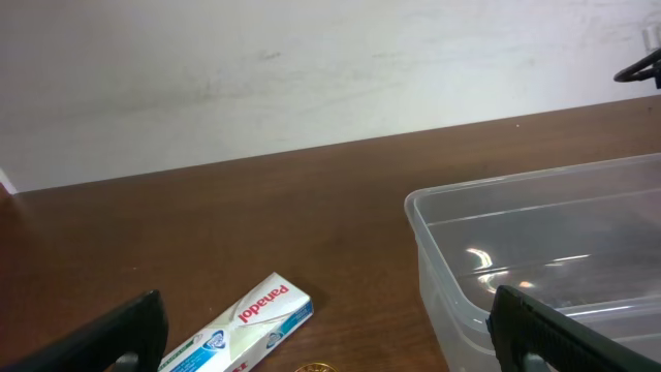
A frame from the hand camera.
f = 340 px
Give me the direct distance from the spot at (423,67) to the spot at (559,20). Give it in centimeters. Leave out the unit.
23.7
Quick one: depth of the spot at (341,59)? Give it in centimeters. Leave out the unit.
55.5
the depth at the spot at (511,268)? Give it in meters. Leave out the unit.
0.312
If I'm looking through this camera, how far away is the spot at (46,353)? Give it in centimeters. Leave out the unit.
6.1
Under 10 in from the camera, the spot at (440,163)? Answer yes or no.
No.
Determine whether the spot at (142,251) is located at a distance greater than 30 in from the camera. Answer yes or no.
No.
